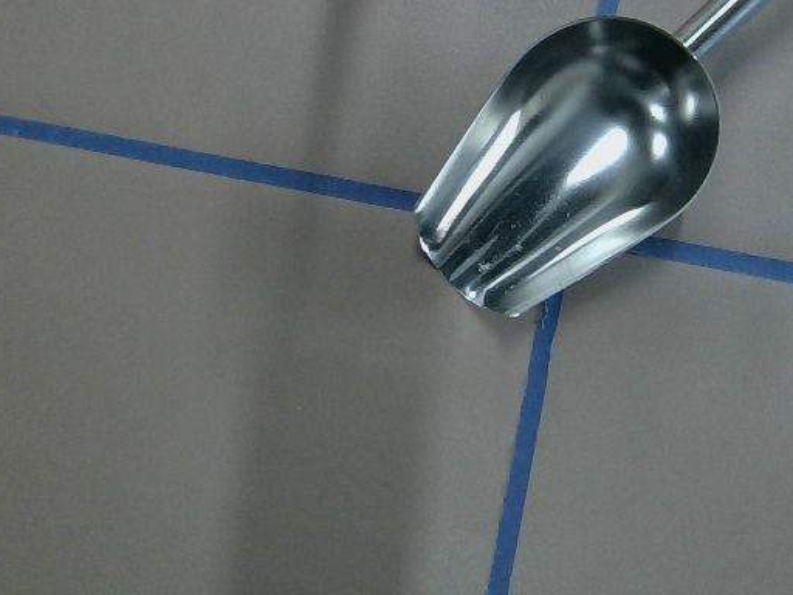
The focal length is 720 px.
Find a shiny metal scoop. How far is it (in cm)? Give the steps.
Position in the image: (590, 146)
Edge pixels: (590, 18), (716, 144)
Size in the image = sqrt((716 - 590)^2 + (144 - 18)^2) = 178 px
Real size: about 7.7 cm
Distance = focal length * real size / size in the image = 720 * 7.7 / 178 = 31.1 cm
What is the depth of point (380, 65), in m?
0.363
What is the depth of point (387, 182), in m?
0.359
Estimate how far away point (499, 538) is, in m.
0.346
